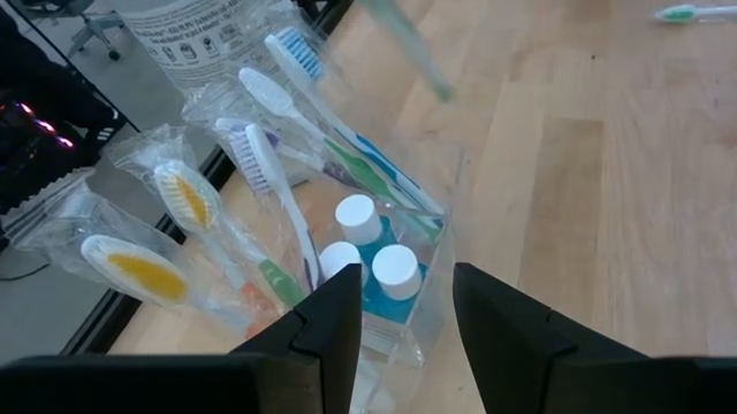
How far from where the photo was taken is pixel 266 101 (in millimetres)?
187

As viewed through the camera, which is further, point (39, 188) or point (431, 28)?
point (39, 188)

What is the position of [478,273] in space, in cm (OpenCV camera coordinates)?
(2.8, 1.6, 9.7)

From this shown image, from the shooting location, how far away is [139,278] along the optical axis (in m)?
0.108

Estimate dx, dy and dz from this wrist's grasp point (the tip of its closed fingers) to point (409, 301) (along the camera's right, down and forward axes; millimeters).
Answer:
(9, 27, 80)

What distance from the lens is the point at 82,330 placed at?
30.3 cm

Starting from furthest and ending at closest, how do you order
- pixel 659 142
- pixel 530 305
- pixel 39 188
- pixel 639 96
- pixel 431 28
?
pixel 39 188 > pixel 431 28 > pixel 639 96 > pixel 659 142 > pixel 530 305

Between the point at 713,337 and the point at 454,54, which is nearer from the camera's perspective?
the point at 713,337

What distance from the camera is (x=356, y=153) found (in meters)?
0.218

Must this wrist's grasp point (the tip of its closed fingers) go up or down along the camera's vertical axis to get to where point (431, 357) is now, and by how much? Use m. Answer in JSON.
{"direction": "down", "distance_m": 0.077}

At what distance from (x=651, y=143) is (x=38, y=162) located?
250.1cm

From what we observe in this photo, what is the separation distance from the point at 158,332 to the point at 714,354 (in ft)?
1.251

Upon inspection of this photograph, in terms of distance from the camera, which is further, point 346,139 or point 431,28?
point 431,28

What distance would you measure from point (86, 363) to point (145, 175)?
0.436ft

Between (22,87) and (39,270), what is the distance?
0.921 meters

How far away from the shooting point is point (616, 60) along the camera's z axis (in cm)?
35.9

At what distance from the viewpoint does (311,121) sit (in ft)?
0.654

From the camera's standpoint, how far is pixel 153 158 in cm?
14.9

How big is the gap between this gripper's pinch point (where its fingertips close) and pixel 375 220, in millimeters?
101

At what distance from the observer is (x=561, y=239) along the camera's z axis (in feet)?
0.879

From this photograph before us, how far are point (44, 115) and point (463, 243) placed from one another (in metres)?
2.462

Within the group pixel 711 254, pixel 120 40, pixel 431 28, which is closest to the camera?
pixel 711 254

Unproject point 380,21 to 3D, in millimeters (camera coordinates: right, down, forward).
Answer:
(13, -263, 514)

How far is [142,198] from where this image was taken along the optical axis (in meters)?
1.822

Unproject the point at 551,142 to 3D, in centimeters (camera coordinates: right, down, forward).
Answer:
(15.6, -6.0, 32.1)

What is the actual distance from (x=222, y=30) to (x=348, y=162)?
0.417 feet

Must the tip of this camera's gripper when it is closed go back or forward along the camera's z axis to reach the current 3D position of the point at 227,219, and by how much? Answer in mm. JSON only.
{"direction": "forward", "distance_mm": 57}
